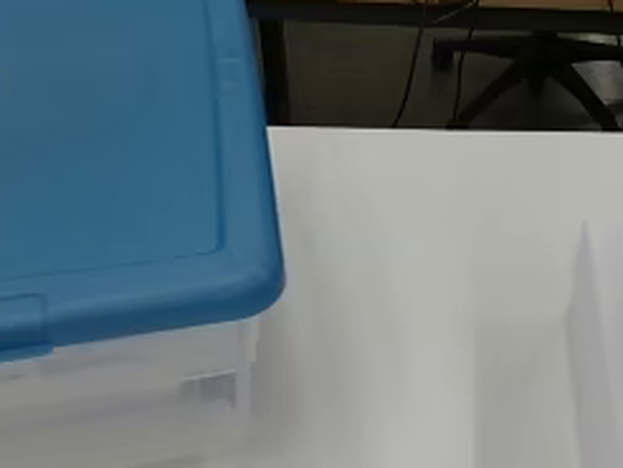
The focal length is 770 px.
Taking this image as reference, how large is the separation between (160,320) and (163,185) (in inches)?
3.36

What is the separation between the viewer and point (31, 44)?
51.9cm

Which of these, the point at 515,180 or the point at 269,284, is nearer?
the point at 269,284

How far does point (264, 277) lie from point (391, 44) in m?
2.338

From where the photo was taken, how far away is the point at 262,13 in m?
1.280

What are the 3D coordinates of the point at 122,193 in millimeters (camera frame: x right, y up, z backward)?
(-97, 21, -401)

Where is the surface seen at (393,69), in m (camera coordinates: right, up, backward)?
(0.264, 0.529, -2.462)

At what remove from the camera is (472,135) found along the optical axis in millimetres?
780

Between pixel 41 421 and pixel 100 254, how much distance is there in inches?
5.93

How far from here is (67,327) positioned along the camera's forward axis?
342 millimetres

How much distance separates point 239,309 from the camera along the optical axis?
13.84 inches

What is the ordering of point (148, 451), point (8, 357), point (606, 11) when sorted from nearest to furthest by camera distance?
point (8, 357), point (148, 451), point (606, 11)

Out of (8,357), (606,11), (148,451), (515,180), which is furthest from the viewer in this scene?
(606,11)

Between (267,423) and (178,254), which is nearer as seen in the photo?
(178,254)

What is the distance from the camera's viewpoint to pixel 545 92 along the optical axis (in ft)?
7.665

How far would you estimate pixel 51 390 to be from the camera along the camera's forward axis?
0.436 meters

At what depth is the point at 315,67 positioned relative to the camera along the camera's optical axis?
2499mm

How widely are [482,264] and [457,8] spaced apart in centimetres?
67.3

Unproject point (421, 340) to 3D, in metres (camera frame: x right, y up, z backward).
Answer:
(0.086, -0.083, -0.594)

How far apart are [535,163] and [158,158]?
440mm

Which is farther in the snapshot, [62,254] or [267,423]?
[267,423]

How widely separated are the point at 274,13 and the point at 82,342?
3.333 feet

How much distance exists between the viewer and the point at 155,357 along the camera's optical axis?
0.428 meters
